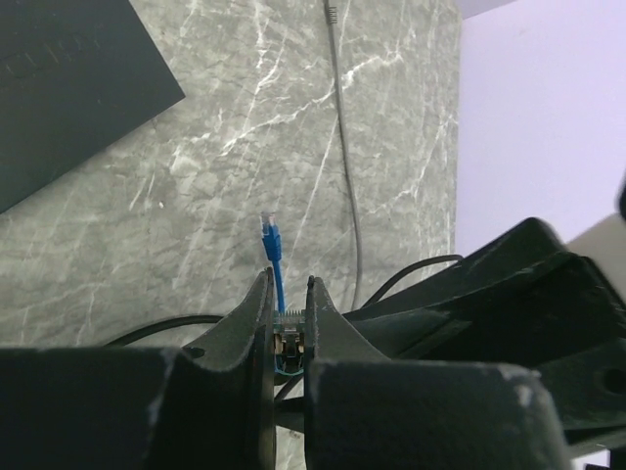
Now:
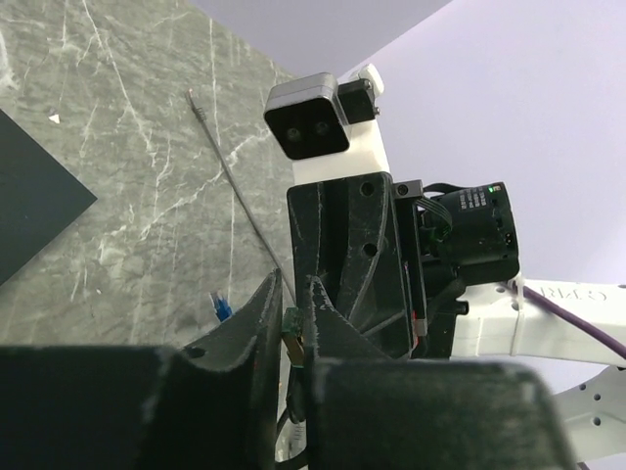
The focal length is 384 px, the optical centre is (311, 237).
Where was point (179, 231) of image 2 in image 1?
[265, 154]
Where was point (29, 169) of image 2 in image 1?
[115, 40]
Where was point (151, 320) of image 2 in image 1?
[208, 250]
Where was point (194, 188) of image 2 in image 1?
[295, 106]
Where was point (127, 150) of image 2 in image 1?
[235, 39]
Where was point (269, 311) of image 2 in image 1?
on the gripper
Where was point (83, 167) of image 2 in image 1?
[180, 50]
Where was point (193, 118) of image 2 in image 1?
[319, 17]
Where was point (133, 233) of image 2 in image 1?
[215, 145]
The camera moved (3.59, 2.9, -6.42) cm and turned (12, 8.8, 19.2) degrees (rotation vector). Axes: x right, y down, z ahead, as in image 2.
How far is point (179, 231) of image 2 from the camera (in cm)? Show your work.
Match in image 1: (265, 154)
Lens distortion: small
Without the rotation = (265, 154) rotated by (-12, -8.8, -19.2) degrees = (194, 263)
Parallax in y = 263 - 231 = 32 px
Pixels from centre = 263 - 237 = 26 px
Depth = (focal length · move down - pixels from centre · move ahead) / parallax = (384 · 2.9 - 26 · (-6.42)) / 32 = (1113.6 - (-166.92)) / 32 = 1280.52 / 32 = 40.0 cm
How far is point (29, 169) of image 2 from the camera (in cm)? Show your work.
Match in image 1: (115, 40)
Lens distortion: small
Without the rotation = (115, 40) rotated by (-12, -8.8, -19.2) degrees = (6, 202)
Parallax in y = 202 - 169 = 33 px
Pixels from centre = 202 - 237 = -35 px
Depth = (focal length · move down - pixels from centre · move ahead) / parallax = (384 · 2.9 - (-35) · (-6.42)) / 33 = (1113.6 - 224.7) / 33 = 888.9 / 33 = 26.9 cm
